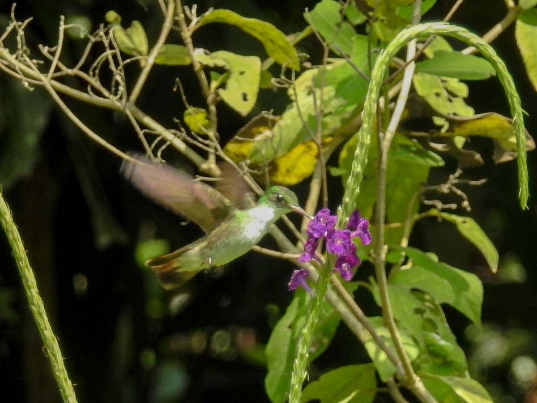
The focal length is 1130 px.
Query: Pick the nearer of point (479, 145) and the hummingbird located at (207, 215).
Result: The hummingbird located at (207, 215)
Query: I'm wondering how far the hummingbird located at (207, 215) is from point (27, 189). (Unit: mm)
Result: Approx. 305 mm
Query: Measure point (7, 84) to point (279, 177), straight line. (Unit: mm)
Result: Approx. 229 mm
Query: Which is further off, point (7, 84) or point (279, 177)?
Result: Point (7, 84)
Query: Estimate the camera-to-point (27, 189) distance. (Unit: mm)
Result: Approx. 838 mm
